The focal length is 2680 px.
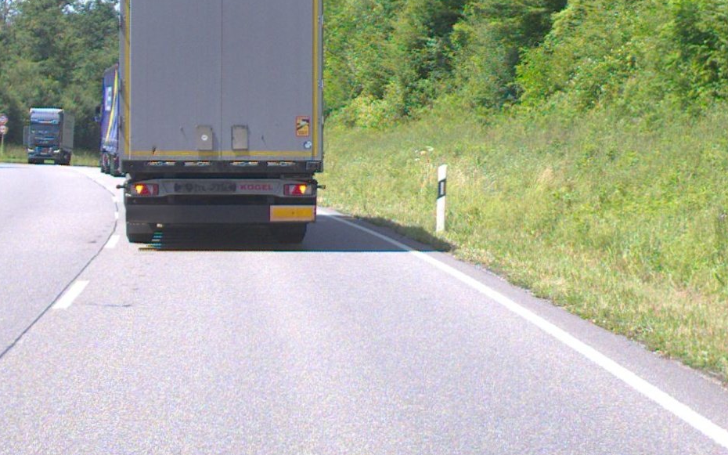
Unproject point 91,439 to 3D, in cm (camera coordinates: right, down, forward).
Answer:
(-133, 103, 1307)

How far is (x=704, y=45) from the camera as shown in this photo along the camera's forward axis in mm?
54082

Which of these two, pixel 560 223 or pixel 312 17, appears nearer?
pixel 312 17

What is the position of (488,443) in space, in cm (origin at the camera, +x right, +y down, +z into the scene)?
(59, 103, 1289)

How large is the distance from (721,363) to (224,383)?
344 cm

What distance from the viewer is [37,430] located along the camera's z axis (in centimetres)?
1347

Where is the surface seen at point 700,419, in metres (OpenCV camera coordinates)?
(1.79, 1.01, 14.25)

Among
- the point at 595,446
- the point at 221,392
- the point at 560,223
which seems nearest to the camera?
the point at 595,446

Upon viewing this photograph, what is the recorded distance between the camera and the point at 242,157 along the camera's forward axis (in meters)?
32.5

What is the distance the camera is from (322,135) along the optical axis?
32678 millimetres

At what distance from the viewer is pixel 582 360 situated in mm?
17876

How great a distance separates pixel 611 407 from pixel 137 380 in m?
3.02

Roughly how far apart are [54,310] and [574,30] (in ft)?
172

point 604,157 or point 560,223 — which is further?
point 604,157

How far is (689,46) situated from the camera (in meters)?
58.9

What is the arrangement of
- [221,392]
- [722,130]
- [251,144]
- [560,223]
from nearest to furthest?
[221,392], [251,144], [560,223], [722,130]

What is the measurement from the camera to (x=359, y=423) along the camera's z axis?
547 inches

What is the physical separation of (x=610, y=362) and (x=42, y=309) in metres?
6.35

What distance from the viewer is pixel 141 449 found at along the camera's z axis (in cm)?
1272

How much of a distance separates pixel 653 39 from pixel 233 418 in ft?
167

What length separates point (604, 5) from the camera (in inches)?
2877

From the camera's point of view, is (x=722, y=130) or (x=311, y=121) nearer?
(x=311, y=121)

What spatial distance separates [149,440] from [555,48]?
210 feet
